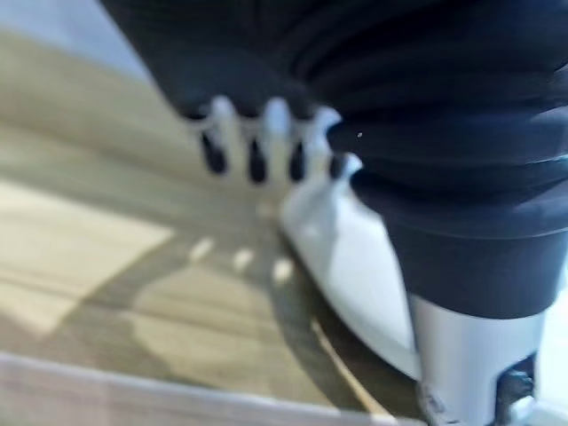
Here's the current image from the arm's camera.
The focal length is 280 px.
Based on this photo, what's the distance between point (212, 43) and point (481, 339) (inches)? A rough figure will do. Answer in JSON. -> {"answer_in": 5}
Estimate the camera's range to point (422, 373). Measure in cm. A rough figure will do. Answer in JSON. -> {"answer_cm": 12}
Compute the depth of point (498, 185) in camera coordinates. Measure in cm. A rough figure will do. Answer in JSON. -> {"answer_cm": 6}
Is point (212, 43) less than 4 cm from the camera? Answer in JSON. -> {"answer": false}
